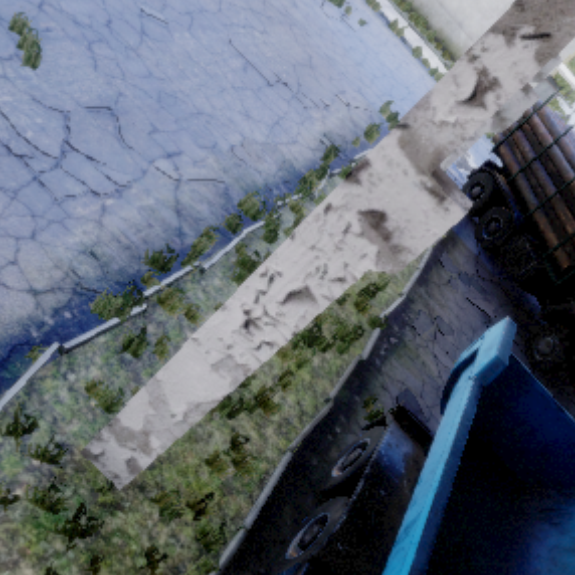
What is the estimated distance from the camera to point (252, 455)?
7962 millimetres

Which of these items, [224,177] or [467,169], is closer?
[224,177]

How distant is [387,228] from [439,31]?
98.8 feet

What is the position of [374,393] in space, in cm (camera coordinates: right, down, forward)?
(156, 189, 1114)

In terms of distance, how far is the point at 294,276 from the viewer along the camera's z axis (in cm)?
508

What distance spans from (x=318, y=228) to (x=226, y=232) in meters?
6.58

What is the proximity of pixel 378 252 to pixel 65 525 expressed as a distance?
4089 mm

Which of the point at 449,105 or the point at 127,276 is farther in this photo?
the point at 127,276

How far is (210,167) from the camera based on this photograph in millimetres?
12088

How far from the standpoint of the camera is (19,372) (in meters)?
7.17

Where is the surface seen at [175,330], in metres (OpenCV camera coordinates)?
(-1.54, 0.64, 9.06)

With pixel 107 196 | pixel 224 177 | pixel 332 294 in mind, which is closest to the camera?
pixel 332 294

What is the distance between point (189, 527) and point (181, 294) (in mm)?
3562

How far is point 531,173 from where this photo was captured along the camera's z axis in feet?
59.6

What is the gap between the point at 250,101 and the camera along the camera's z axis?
1496cm

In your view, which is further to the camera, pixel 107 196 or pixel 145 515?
pixel 107 196

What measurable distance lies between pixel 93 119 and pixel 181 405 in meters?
6.35

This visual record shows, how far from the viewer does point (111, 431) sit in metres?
6.67

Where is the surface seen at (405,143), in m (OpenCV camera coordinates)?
(0.79, -0.94, 4.35)

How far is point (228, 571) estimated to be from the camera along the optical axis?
7185 millimetres

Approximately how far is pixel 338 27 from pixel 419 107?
20.2 metres

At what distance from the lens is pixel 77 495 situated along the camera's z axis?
6.69 meters

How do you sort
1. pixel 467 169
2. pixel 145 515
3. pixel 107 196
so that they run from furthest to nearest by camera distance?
pixel 467 169 → pixel 107 196 → pixel 145 515
